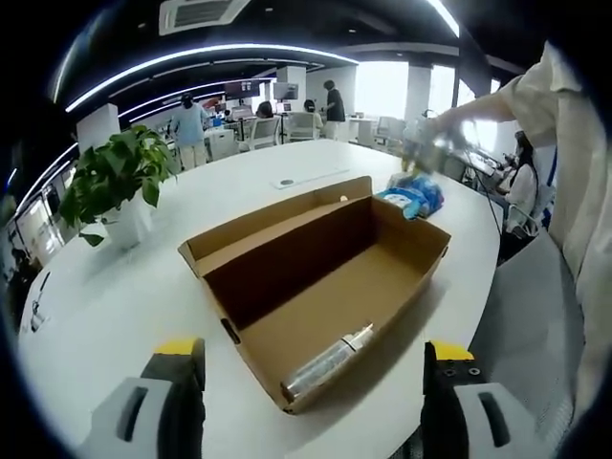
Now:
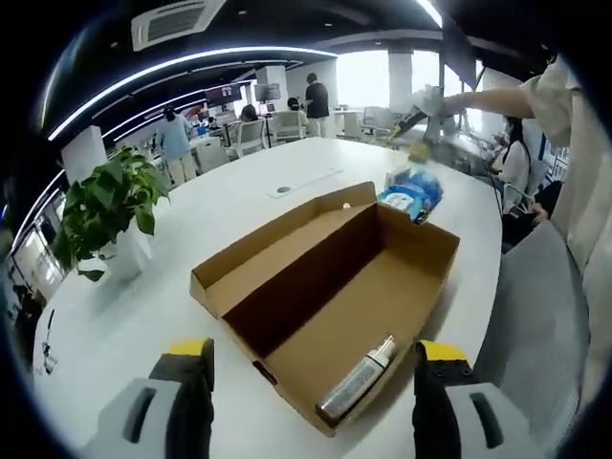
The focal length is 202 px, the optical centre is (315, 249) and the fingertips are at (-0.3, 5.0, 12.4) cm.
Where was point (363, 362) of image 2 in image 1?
[336, 346]
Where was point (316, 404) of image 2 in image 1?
[281, 382]
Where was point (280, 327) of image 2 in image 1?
[261, 302]
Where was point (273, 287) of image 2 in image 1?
[258, 260]
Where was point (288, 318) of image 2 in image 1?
[269, 295]
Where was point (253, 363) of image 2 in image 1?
[221, 320]
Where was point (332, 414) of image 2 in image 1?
[296, 394]
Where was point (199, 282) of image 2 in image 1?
[191, 253]
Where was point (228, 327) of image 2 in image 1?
[207, 288]
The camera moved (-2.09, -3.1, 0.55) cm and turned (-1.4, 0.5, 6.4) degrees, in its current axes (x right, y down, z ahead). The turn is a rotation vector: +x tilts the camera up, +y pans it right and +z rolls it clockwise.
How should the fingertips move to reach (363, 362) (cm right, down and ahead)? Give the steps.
Match in image 1: (336, 346)
Lens distortion: too large to triangulate
Estimated depth: about 19.1 cm
Right of the camera: about 5.1 cm
Down from the camera: about 12.2 cm
Offset = (right, down, depth) - fingertips = (5.1, 12.2, 19.1) - (-0.3, 5.0, 12.4) = (5.4, 7.2, 6.7) cm
If I closed now, would that point be between the fingertips? no
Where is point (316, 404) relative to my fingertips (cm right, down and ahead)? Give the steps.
Match in image 1: (281, 382)
Lens distortion: too large to triangulate
Estimated depth: about 17.9 cm
Right of the camera: about 0.0 cm
Down from the camera: about 17.3 cm
Offset = (right, down, depth) - fingertips = (0.0, 17.3, 17.9) - (-0.3, 5.0, 12.4) = (0.3, 12.3, 5.5) cm
If I closed now, would that point be between the fingertips? no
